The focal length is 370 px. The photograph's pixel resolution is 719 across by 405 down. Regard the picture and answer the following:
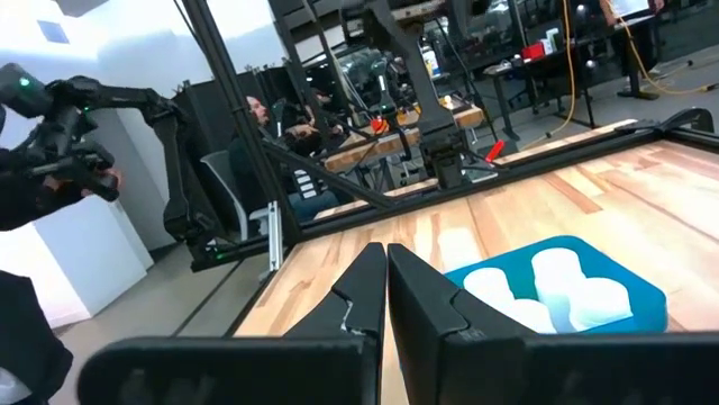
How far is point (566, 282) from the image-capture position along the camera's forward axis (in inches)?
11.65

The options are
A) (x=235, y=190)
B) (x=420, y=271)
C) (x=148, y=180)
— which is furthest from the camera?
(x=148, y=180)

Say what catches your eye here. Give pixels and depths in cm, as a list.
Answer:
- table (461, 231): 58.9 cm

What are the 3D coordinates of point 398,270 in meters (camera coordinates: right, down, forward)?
(0.010, 0.017, 0.088)

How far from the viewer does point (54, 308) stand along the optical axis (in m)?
3.39

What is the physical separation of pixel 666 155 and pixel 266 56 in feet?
13.22

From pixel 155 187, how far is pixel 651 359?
4679 millimetres

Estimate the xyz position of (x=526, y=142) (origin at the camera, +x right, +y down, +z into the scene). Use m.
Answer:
(1.523, -0.523, 3.278)

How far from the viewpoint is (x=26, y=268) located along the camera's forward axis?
3.30m

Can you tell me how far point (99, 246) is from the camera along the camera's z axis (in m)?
3.60

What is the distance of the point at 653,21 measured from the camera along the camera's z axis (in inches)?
141.95

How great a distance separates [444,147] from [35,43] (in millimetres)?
4425

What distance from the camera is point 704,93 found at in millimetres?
3014

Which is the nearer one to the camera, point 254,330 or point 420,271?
point 420,271

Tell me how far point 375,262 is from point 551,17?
4.25 meters

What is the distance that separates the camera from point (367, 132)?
2.08m

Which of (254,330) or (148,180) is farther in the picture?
(148,180)

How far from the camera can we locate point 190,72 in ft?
12.46
